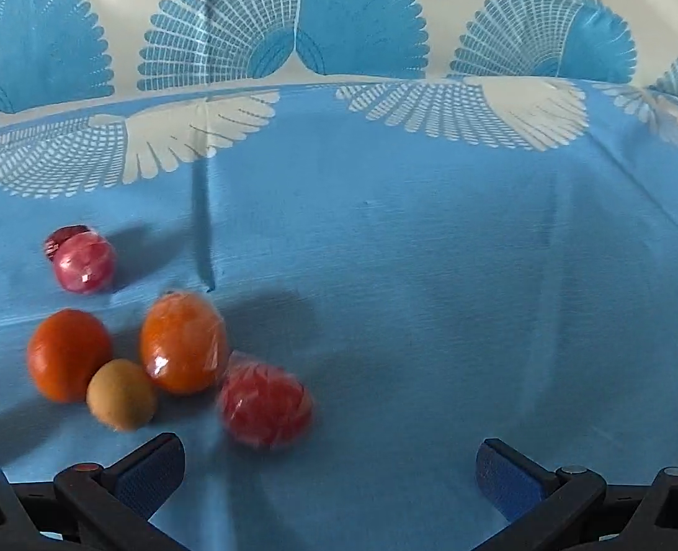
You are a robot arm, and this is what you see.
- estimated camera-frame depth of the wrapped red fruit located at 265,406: 141 mm.
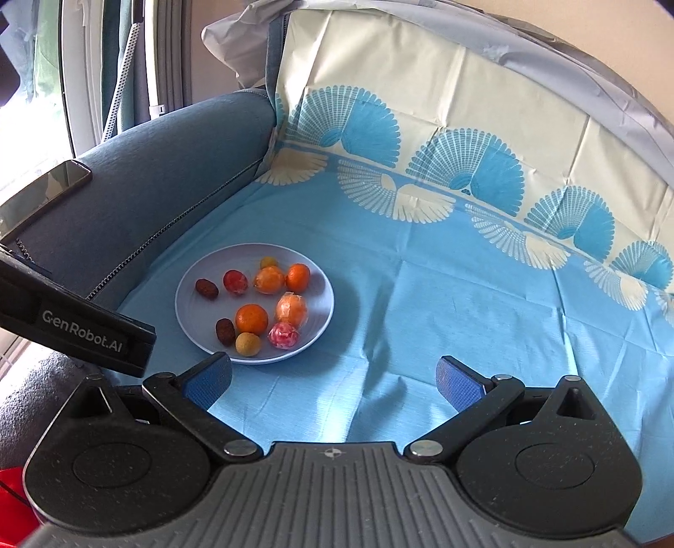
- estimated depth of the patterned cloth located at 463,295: 454 mm.
